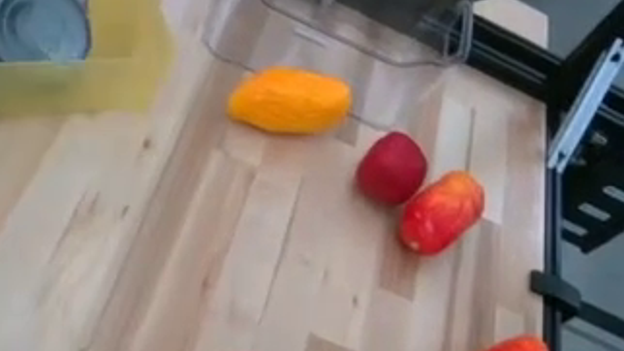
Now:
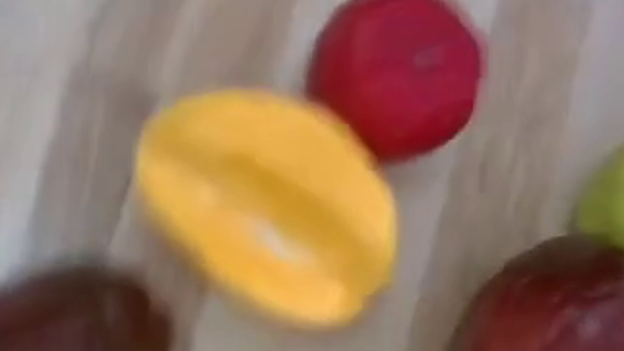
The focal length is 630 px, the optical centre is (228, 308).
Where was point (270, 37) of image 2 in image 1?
out of view
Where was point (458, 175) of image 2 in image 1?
out of view
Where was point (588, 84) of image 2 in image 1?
out of view
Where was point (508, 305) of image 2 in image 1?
out of view
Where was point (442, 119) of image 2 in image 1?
out of view
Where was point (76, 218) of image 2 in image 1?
out of view
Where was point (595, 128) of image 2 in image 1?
out of view
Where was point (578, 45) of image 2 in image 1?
out of view
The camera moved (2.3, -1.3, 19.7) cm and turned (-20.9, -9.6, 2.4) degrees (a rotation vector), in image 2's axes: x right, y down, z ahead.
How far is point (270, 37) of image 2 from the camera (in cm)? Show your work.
In image 1: out of view, so can't triangulate
Depth ~ 27.4 cm
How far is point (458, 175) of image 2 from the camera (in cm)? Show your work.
In image 1: out of view, so can't triangulate
Depth ~ 27.9 cm
